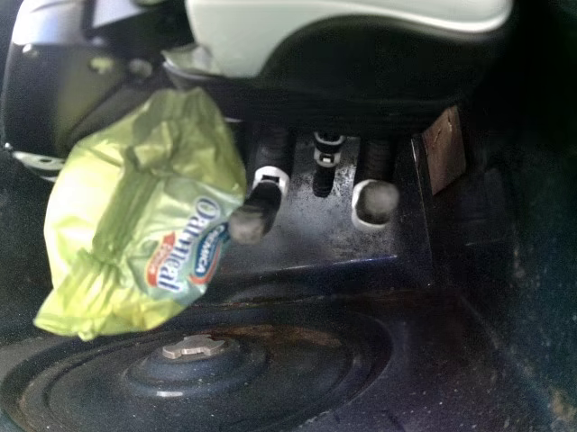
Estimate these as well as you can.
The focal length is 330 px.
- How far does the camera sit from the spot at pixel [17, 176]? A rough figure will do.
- 21 cm
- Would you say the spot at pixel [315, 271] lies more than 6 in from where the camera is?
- Yes
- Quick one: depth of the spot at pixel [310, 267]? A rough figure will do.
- 33 cm
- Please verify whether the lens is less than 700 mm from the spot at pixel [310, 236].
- Yes
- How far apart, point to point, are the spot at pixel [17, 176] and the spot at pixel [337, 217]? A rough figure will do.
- 30 cm
